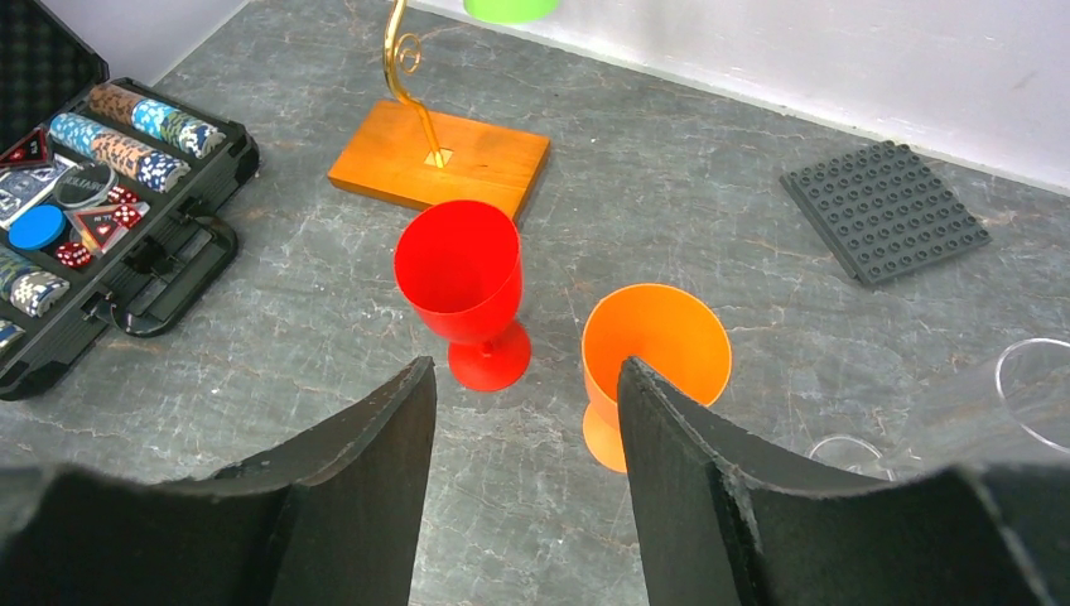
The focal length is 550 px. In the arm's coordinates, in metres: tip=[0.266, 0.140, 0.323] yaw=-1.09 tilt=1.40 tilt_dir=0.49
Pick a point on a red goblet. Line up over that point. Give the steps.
Red goblet: pixel (458, 272)
Where the gripper would land: (558, 525)
Offset right in the picture ≈ -0.067 m
Offset up in the picture ≈ 0.160 m
Picture right, in the arm's axes = (cos(yaw), sin(yaw)) = (cos(-1.09), sin(-1.09)) = (0.462, -0.887)
Picture up, in the arm's axes = (-sin(yaw), cos(yaw)) = (0.887, 0.462)
Move = offset right × picture right + offset up × picture up = -0.067 × (0.462, -0.887) + 0.160 × (0.887, 0.462) = (0.111, 0.133) m
Goal = tip + move = (0.266, 0.140) + (0.111, 0.133) = (0.377, 0.273) m
Distance to move = √(0.111² + 0.133²) = 0.173 m
Lined up before the move (within 0.02 m)? 0.173 ≥ 0.02, so no
